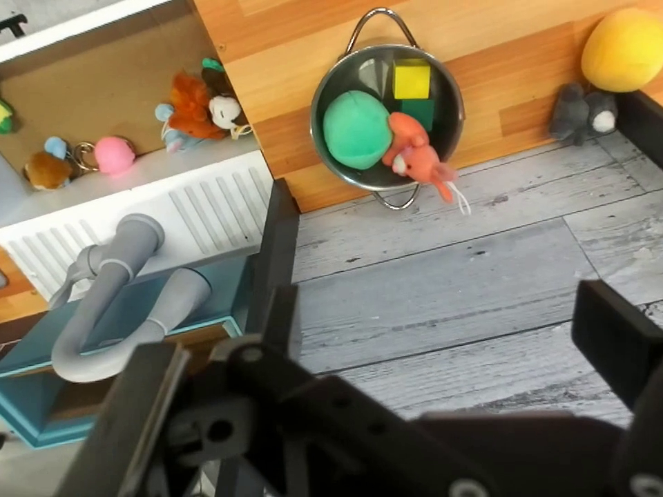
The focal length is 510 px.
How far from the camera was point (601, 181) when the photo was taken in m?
0.428

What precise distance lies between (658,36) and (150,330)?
1.545ft

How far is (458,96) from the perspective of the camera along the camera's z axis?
0.425 meters

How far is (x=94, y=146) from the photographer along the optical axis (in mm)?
613

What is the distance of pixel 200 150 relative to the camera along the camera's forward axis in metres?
0.553

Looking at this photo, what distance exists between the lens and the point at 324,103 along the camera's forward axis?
44.5 centimetres

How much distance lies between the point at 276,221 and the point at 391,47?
0.178 metres

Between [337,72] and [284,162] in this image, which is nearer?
[337,72]

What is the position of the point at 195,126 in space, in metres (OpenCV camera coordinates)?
(-0.141, -0.128, 0.538)

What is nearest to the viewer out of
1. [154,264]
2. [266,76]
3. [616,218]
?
[616,218]

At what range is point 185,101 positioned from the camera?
53.0 cm

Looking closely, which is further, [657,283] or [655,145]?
[655,145]

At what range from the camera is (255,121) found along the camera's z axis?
0.492 m

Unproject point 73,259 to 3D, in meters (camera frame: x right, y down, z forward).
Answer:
(-0.295, 0.013, 0.599)

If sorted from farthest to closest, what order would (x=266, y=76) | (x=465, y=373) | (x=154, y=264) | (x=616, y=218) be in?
(x=154, y=264) → (x=266, y=76) → (x=616, y=218) → (x=465, y=373)

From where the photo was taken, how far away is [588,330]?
0.492ft

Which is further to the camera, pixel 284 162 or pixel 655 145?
pixel 284 162

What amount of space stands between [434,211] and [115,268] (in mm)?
310

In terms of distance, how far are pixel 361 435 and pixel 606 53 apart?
457 millimetres

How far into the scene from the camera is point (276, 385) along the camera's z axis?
4.29 inches

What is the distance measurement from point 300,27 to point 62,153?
347mm

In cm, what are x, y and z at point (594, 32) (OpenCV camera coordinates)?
(23.2, -19.2, 43.6)

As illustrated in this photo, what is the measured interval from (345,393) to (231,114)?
17.99 inches
